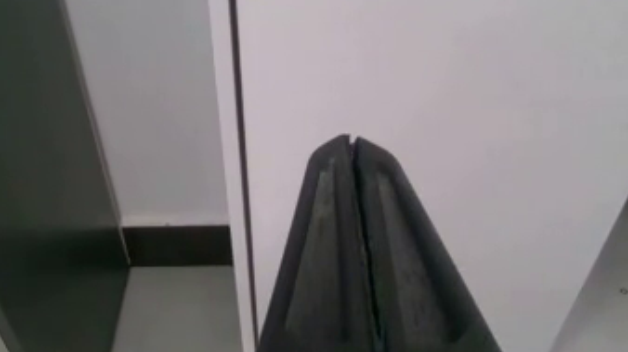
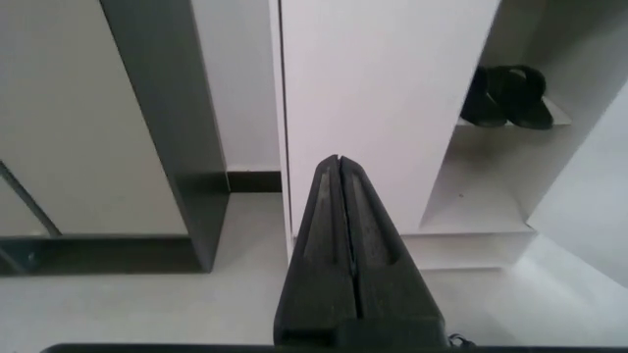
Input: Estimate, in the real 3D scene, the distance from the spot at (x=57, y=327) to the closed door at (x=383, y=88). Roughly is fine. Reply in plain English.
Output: Straight-line distance, the spot at (x=57, y=327) to the closed door at (x=383, y=88): 73 cm.
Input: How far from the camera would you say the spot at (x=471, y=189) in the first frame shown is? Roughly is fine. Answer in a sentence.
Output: The depth of the spot at (x=471, y=189) in the first frame shown is 37 cm.
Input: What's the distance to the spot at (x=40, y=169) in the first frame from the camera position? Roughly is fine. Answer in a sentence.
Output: The image puts the spot at (x=40, y=169) in the first frame at a depth of 50 cm.
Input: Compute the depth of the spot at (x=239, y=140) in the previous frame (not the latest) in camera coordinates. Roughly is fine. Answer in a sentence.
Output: The distance between the lens and the spot at (x=239, y=140) in the previous frame (not the latest) is 33 cm.
